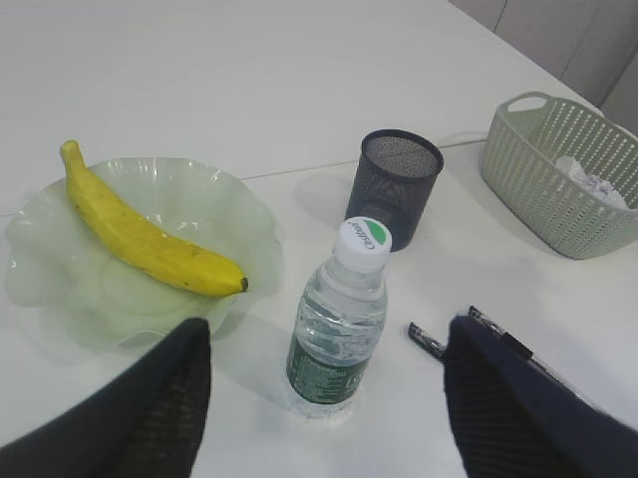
Query: To tow the bottle at (x=340, y=323) farther from the banana, which way should the robot drag it, right or left?
(1) right
(2) left
Result: (1)
Query: Suppose the image is rotated so its right edge becomes the top edge. Would the bottle at (x=340, y=323) be above or below the banana?
(1) below
(2) above
Result: (2)
